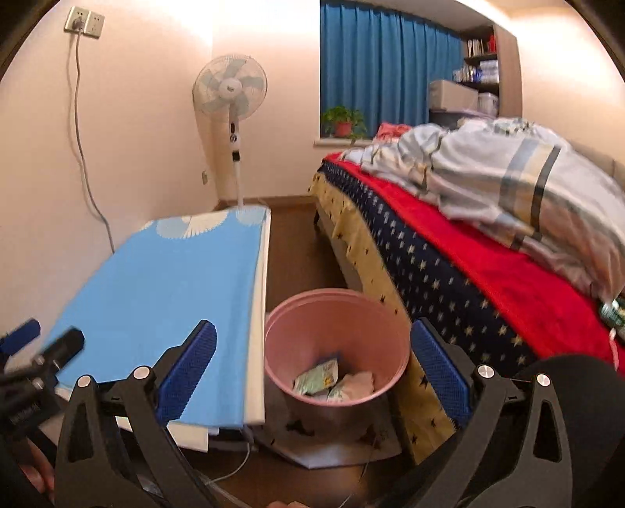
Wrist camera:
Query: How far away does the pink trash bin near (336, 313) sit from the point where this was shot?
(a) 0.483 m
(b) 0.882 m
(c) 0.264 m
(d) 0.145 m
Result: (a) 0.483 m
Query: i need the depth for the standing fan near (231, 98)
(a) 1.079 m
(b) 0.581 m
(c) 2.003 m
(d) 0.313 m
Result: (a) 1.079 m
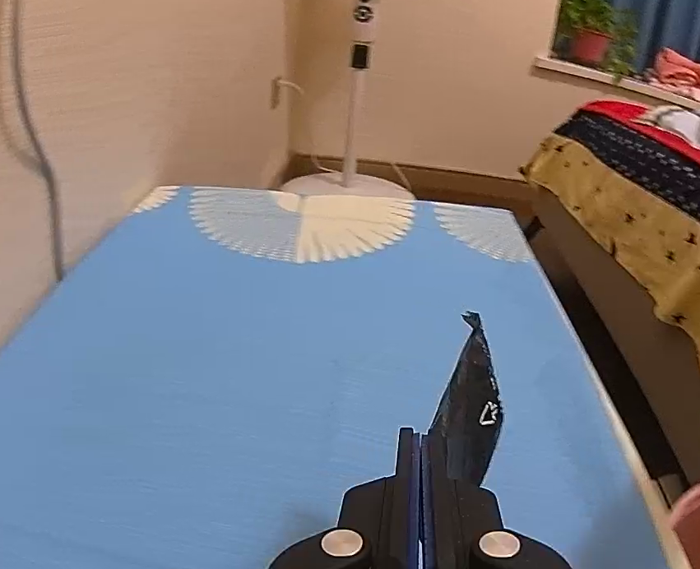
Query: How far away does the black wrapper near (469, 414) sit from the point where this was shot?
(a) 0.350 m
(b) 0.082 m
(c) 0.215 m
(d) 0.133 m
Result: (d) 0.133 m
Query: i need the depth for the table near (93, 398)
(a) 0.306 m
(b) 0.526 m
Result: (a) 0.306 m
